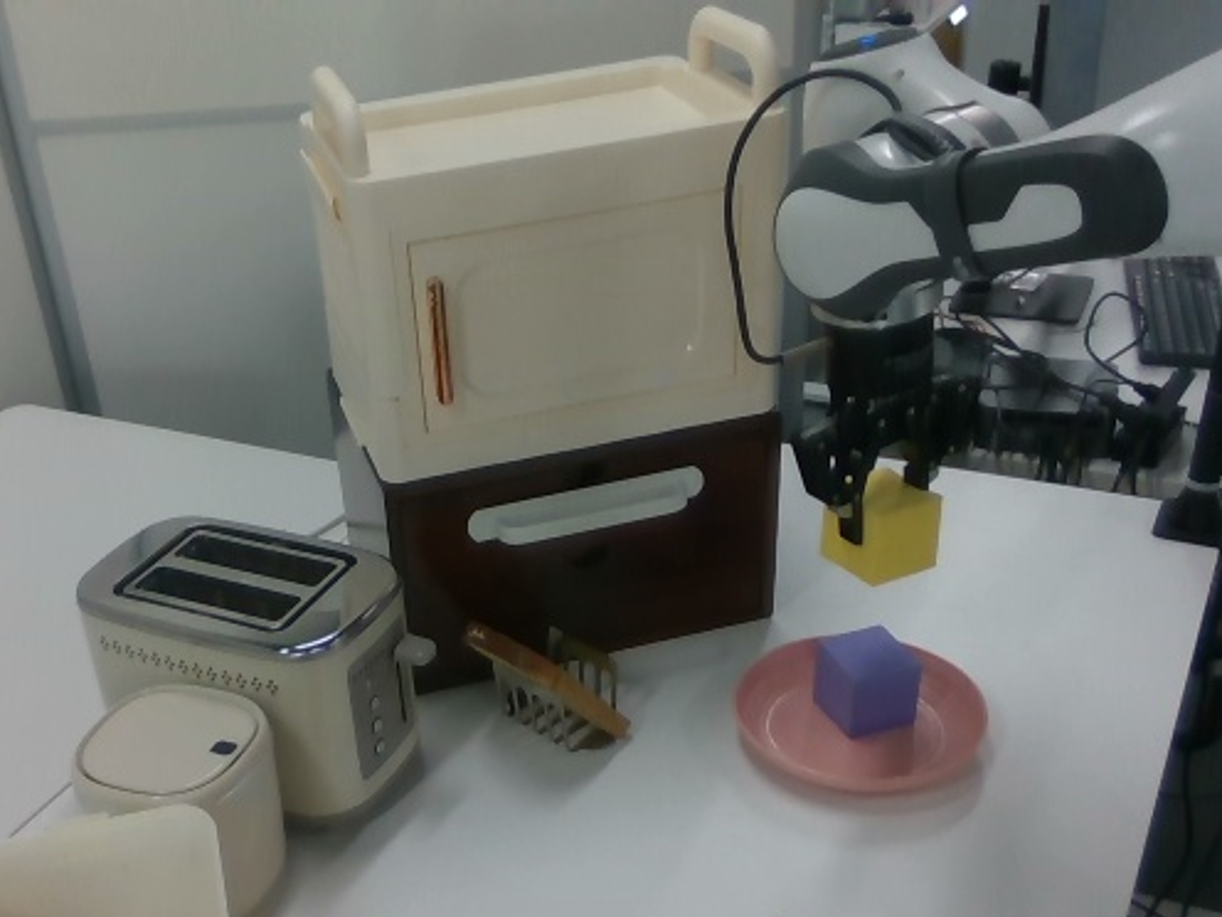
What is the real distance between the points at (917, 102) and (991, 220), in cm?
17.6
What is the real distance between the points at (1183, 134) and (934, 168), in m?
0.13
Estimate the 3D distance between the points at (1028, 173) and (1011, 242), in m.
0.04
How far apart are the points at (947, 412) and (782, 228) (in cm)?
28.3
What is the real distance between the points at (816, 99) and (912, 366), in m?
0.20
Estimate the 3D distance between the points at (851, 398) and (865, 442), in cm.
4.0
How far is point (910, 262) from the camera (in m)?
0.83
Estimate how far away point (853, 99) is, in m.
0.94
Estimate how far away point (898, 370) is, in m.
1.03
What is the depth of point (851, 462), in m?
1.09
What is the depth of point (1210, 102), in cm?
69.6
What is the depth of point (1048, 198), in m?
0.75
